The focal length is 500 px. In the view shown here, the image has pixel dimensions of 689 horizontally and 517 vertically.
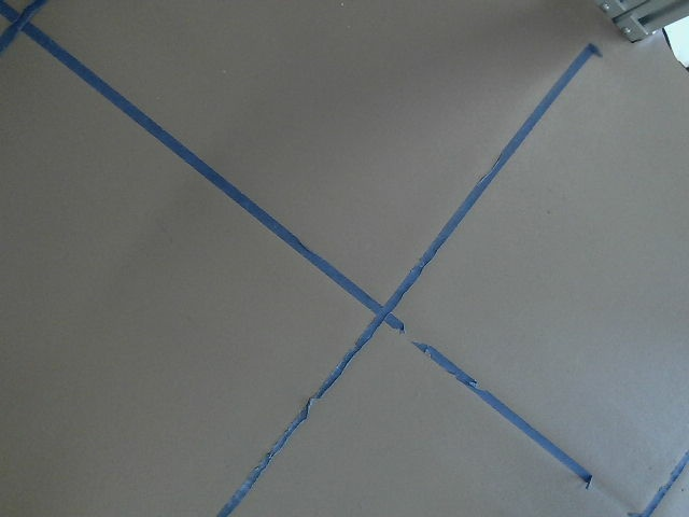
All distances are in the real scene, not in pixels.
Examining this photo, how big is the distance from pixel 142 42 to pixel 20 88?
0.11 metres

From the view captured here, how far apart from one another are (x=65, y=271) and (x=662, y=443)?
644 millimetres

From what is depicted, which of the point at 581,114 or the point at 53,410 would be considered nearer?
the point at 53,410

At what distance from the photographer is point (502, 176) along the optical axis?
19.65 inches

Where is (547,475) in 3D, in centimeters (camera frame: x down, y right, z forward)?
(23.0, 21.8, 53.7)

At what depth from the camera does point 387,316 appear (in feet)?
1.60

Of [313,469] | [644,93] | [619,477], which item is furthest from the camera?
[619,477]

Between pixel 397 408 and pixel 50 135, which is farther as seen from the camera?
pixel 397 408

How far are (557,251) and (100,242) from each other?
438 mm

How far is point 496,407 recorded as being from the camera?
1.703ft

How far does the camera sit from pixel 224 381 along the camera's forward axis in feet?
1.52

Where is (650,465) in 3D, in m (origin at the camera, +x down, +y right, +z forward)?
(0.230, 0.345, 0.562)

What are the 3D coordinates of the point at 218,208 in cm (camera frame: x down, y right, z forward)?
(-4.8, -11.4, 45.0)

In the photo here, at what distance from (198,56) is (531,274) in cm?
38.0

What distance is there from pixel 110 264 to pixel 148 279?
0.111 feet

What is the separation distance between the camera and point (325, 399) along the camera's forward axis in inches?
19.03

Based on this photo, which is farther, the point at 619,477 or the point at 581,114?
the point at 619,477

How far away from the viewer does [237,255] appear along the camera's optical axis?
0.46 meters

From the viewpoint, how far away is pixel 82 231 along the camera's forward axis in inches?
16.90

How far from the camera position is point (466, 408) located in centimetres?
51.3

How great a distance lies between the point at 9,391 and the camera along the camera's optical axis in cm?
42.9

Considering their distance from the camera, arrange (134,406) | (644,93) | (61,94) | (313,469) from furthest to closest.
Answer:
(644,93), (313,469), (134,406), (61,94)

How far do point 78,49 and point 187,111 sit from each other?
100mm
